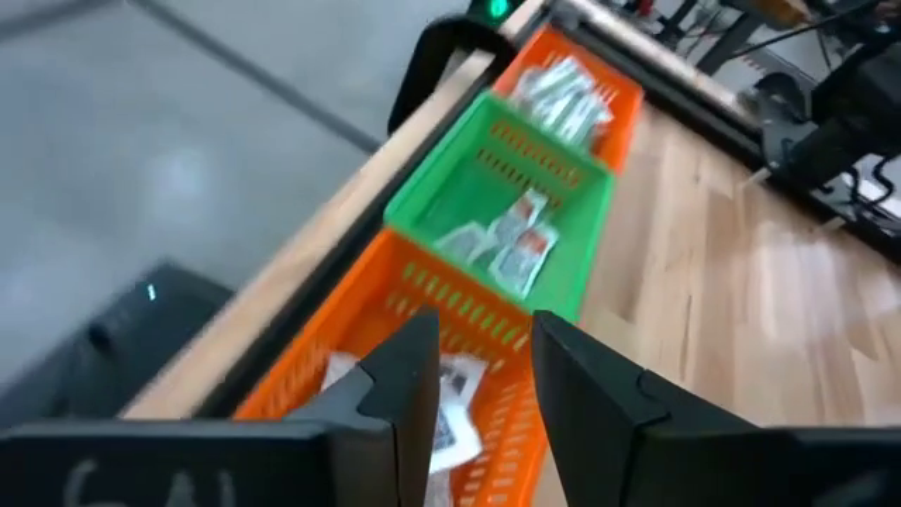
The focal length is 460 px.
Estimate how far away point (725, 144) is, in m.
0.540
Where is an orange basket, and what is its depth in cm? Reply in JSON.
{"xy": [399, 279], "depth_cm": 24.3}
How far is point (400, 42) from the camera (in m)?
1.913
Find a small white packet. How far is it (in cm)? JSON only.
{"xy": [514, 268], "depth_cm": 30.5}
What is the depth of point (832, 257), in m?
0.504
